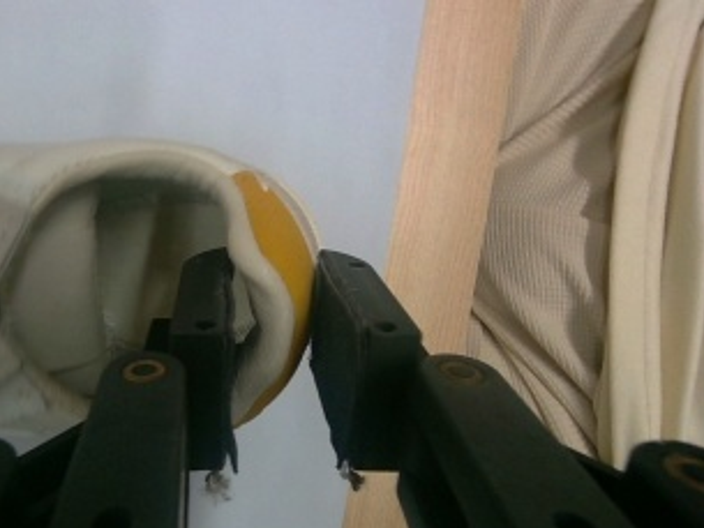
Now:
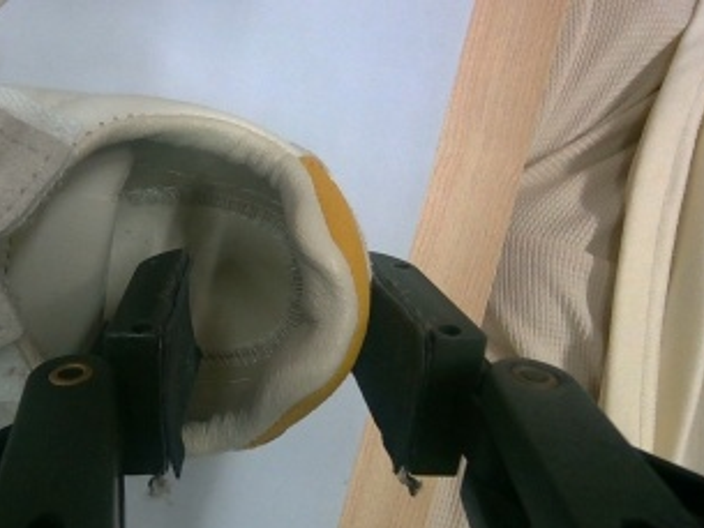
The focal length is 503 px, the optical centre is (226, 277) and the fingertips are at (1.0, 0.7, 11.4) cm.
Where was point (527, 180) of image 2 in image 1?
[516, 148]
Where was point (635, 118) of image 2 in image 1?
[621, 75]
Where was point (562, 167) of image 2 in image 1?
[552, 130]
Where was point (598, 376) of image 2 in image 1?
[602, 337]
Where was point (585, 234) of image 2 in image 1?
[578, 198]
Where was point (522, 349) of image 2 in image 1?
[525, 316]
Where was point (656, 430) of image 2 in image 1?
[662, 381]
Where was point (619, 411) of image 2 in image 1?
[624, 368]
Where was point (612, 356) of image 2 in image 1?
[612, 315]
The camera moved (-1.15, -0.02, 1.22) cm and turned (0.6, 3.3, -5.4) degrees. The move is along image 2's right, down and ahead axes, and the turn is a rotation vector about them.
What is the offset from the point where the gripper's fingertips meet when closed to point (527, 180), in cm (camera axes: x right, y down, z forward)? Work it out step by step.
In image 1: (516, 148)
Lens distortion: small
With the camera's turn undone = (516, 148) rotated by (-0.6, -3.3, 5.4) degrees = (488, 183)
Disparity in x = 488 - 527 = -39 px
Pixels from centre = 488 - 226 = 262 px
Depth = (focal length * move right - pixels from centre * move ahead) / disparity = (503 * (-1.15) - 262 * 1.22) / (-39) = (-578.45 - 319.64) / (-39) = -898.09 / (-39) = 23.0 cm
Right of the camera ≈ 13.9 cm
Down from the camera ≈ -4.5 cm
From the fingertips = (right, down, depth) - fingertips = (13.9, -4.5, 23.0) - (1.0, 0.7, 11.4) = (12.9, -5.2, 11.6) cm
If I closed now, would that point be between the fingertips? no
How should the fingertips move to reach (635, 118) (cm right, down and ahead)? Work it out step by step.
In image 1: (621, 75)
Lens distortion: small
With the camera's turn undone = (621, 75) rotated by (-0.6, -3.3, 5.4) degrees = (591, 124)
Disparity in x = 591 - 635 = -44 px
Pixels from centre = 591 - 226 = 365 px
Depth = (focal length * move right - pixels from centre * move ahead) / disparity = (503 * (-1.15) - 365 * 1.22) / (-44) = (-578.45 - 445.3) / (-44) = -1023.75 / (-44) = 23.3 cm
Right of the camera ≈ 19.2 cm
Down from the camera ≈ -7.4 cm
From the fingertips = (right, down, depth) - fingertips = (19.2, -7.4, 23.3) - (1.0, 0.7, 11.4) = (18.2, -8.1, 11.9) cm
If I closed now, would that point be between the fingertips? no
